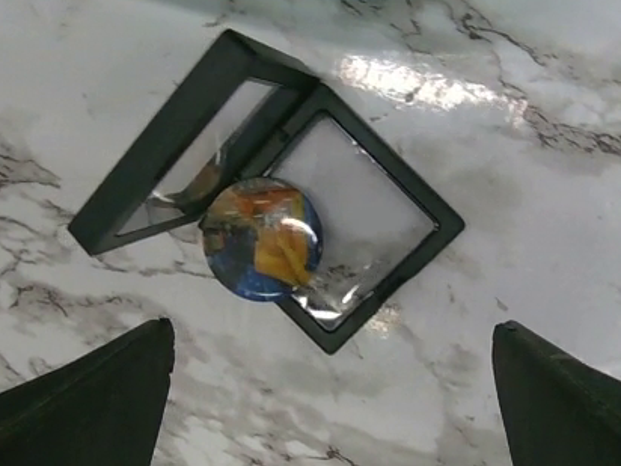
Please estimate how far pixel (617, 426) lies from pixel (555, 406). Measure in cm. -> Looks like 2.2 cm.
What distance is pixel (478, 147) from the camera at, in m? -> Around 0.200 m.
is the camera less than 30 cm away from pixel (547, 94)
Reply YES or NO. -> YES.
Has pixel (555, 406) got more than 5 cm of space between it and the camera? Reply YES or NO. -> YES.
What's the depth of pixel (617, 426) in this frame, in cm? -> Approximately 7.9 cm.
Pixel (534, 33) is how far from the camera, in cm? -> Looks like 19.1 cm.
